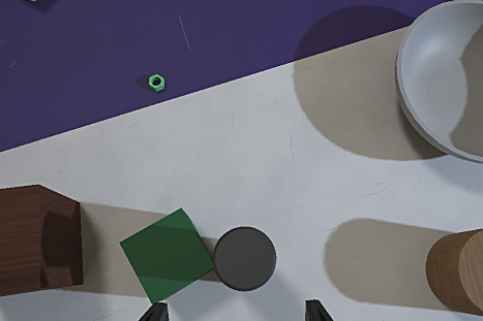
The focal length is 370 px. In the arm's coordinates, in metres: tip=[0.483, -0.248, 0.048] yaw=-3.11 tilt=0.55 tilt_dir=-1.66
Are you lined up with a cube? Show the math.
Cube: pixel (4, 243)
Spot straight below the gripper: (236, 296)
Offset right in the image ≈ -0.116 m
Offset up in the image ≈ 0.032 m
Image right, in the arm's axes = (cos(yaw), sin(yaw)) = (cos(-3.11), sin(-3.11)) = (-1.000, -0.032)
Image up, in the arm's axes = (-sin(yaw), cos(yaw)) = (0.032, -1.000)
Move = offset right × image right + offset up × image up = -0.116 × (-1.000, -0.032) + 0.032 × (0.032, -1.000) = (0.117, -0.028) m
Target = tip + move = (0.483, -0.248) + (0.117, -0.028) = (0.600, -0.276) m
Distance to move = √(0.117² + (-0.028)²) = 0.120 m
Lined up (within 0.02 m)? 0.120 ≥ 0.02, so no
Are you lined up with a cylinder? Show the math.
Cylinder: pixel (244, 258)
Spot straight below the gripper: (236, 296)
Offset right in the image ≈ 0.003 m
Offset up in the image ≈ 0.021 m
Image right, in the arm's axes = (cos(yaw), sin(yaw)) = (cos(-3.11), sin(-3.11)) = (-1.000, -0.032)
Image up, in the arm's axes = (-sin(yaw), cos(yaw)) = (0.032, -1.000)
Move = offset right × image right + offset up × image up = 0.003 × (-1.000, -0.032) + 0.021 × (0.032, -1.000) = (-0.002, -0.021) m
Target = tip + move = (0.483, -0.248) + (-0.002, -0.021) = (0.481, -0.269) m
Distance to move = √((-0.002)² + (-0.021)²) = 0.021 m
Lined up (within 0.02 m)? 0.021 ≥ 0.02, so no
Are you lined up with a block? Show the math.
Block: pixel (168, 255)
Spot straight below the gripper: (236, 296)
Offset right in the image ≈ -0.038 m
Offset up in the image ≈ 0.025 m
Image right, in the arm's axes = (cos(yaw), sin(yaw)) = (cos(-3.11), sin(-3.11)) = (-1.000, -0.032)
Image up, in the arm's axes = (-sin(yaw), cos(yaw)) = (0.032, -1.000)
Move = offset right × image right + offset up × image up = -0.038 × (-1.000, -0.032) + 0.025 × (0.032, -1.000) = (0.039, -0.024) m
Target = tip + move = (0.483, -0.248) + (0.039, -0.024) = (0.522, -0.272) m
Distance to move = √(0.039² + (-0.024)²) = 0.046 m
Lined up (within 0.02 m)? 0.046 ≥ 0.02, so no
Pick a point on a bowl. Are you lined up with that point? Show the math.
Bowl: pixel (482, 83)
Spot straight below the gripper: (236, 296)
Offset right in the image ≈ 0.188 m
Offset up in the image ≈ 0.153 m
Image right, in the arm's axes = (cos(yaw), sin(yaw)) = (cos(-3.11), sin(-3.11)) = (-1.000, -0.032)
Image up, in the arm's axes = (-sin(yaw), cos(yaw)) = (0.032, -1.000)
Move = offset right × image right + offset up × image up = 0.188 × (-1.000, -0.032) + 0.153 × (0.032, -1.000) = (-0.183, -0.159) m
Target = tip + move = (0.483, -0.248) + (-0.183, -0.159) = (0.300, -0.407) m
Distance to move = √((-0.183)² + (-0.159)²) = 0.242 m
Lined up (within 0.02 m)? 0.242 ≥ 0.02, so no
